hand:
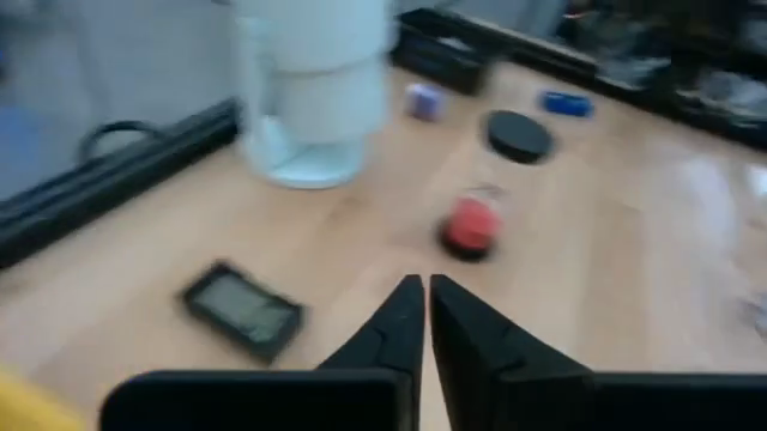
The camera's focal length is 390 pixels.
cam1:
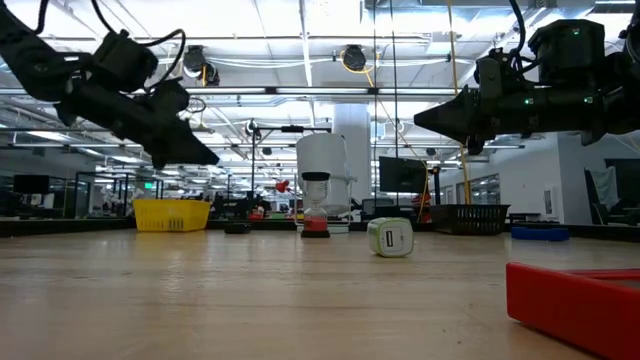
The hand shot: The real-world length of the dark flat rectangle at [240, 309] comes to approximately 6.0 cm.
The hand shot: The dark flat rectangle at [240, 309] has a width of 3.1 cm.
